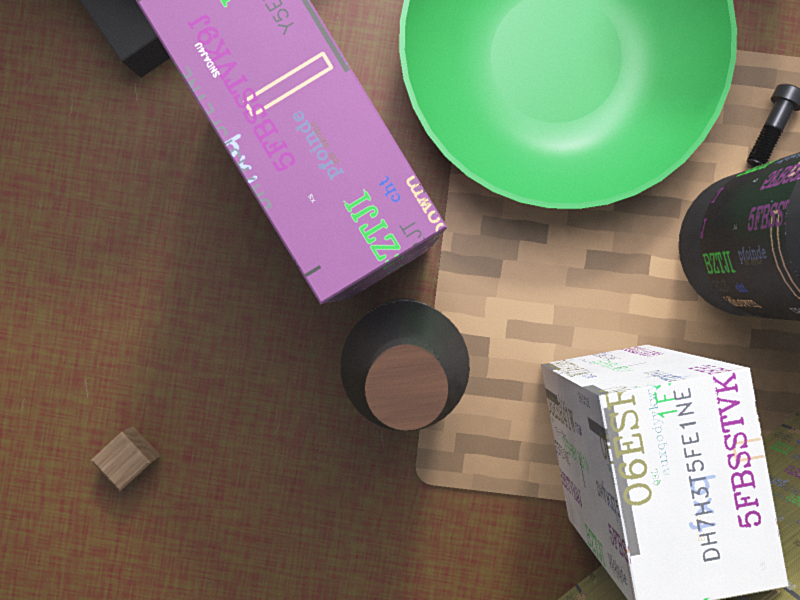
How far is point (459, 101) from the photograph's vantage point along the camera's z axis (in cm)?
54.6

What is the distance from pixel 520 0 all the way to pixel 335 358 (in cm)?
24.5

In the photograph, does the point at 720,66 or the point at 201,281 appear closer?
the point at 720,66

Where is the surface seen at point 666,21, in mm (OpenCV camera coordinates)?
(159, -166, 545)

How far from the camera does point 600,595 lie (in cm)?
52.6

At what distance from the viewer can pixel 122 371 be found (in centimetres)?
56.4

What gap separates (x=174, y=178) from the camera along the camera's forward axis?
0.562 m

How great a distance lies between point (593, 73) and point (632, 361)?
182 millimetres

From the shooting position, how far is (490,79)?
0.555 meters

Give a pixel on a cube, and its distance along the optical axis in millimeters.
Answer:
(125, 458), 539 millimeters

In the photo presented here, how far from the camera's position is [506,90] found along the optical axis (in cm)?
55.5

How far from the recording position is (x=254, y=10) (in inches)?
13.74

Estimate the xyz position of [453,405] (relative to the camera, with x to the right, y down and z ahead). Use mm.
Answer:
(24, 48, 418)

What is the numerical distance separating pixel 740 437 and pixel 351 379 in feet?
0.562

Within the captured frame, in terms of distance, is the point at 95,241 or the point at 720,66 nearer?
the point at 720,66

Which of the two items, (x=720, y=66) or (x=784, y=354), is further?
(x=784, y=354)

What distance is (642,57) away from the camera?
1.817ft

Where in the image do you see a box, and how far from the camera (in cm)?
(666, 472), 39.7 cm

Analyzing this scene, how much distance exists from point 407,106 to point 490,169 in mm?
71
